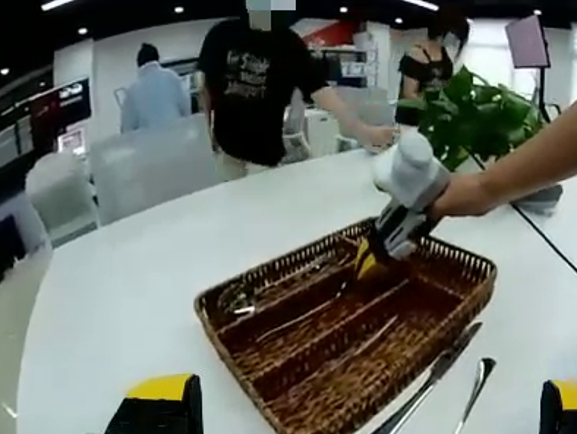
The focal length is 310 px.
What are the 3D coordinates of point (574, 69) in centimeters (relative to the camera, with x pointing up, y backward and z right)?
(221.5, -253.8, 374.7)

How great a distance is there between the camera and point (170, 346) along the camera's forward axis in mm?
384

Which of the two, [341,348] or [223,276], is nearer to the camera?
[341,348]

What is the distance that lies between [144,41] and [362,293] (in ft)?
17.008

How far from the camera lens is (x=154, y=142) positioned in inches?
38.19

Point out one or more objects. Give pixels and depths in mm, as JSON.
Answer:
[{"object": "knife", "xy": [422, 387], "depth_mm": 263}, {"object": "basket", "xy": [467, 277], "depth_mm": 391}]

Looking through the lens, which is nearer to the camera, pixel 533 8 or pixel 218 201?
pixel 218 201

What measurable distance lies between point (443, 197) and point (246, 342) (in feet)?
0.953

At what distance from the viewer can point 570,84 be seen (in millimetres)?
2672

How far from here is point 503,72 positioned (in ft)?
11.706

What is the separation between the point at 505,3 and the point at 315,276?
16.447 feet

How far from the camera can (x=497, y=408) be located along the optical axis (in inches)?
8.28

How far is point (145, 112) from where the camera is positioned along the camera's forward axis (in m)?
1.964

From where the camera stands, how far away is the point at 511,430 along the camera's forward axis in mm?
182

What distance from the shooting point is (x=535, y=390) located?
0.683 ft

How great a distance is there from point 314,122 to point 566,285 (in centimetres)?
263.3

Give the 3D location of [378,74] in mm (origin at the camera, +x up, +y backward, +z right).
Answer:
(2534, -4867, 1443)
